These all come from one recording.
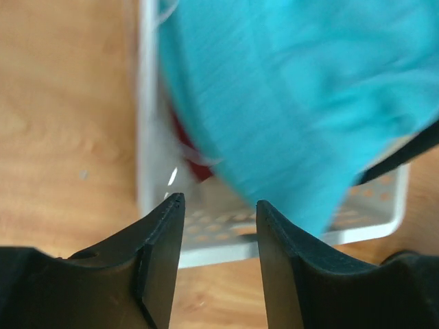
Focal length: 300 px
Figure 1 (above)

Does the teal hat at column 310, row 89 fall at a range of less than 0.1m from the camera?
no
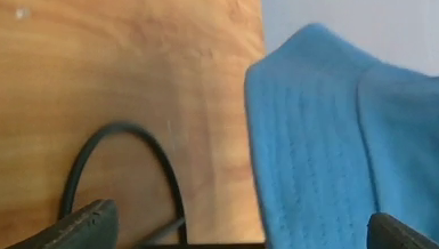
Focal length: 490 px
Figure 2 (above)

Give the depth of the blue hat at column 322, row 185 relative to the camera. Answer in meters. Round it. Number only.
0.18
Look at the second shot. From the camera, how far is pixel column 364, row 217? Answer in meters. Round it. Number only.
0.18
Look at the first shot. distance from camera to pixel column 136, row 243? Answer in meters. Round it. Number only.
0.09
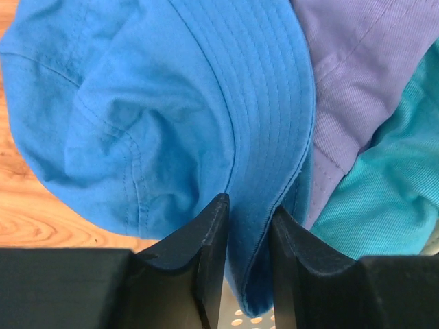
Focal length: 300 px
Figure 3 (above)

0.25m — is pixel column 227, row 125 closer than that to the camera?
yes
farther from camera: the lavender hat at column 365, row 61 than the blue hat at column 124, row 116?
no
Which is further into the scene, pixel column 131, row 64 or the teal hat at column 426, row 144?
pixel column 131, row 64
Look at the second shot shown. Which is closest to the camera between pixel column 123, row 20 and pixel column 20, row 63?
pixel column 20, row 63
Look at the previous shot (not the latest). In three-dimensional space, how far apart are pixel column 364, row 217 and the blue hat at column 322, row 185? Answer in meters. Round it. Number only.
0.02
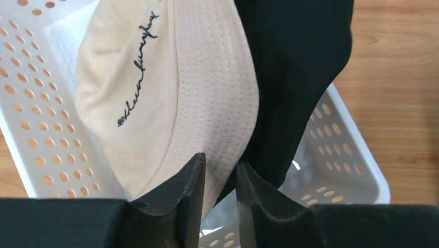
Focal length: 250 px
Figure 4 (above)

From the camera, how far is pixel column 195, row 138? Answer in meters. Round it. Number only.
0.15
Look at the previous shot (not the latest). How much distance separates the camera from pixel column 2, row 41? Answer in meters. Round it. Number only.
0.18
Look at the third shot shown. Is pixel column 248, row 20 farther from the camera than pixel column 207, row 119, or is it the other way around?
pixel column 207, row 119
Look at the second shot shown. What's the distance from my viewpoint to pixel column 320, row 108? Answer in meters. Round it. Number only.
0.20
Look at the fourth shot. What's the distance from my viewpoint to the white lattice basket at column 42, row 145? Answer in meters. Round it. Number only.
0.19
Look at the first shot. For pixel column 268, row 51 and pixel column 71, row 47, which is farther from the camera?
pixel column 71, row 47
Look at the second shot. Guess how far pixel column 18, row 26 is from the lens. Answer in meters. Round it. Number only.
0.21
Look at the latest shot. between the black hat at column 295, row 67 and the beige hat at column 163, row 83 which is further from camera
beige hat
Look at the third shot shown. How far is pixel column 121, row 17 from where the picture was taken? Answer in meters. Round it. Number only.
0.16
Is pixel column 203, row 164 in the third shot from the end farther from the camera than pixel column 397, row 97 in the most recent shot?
yes
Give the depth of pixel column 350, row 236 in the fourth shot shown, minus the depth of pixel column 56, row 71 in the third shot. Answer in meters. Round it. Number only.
-0.15
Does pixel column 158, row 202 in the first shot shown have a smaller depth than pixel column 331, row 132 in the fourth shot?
no
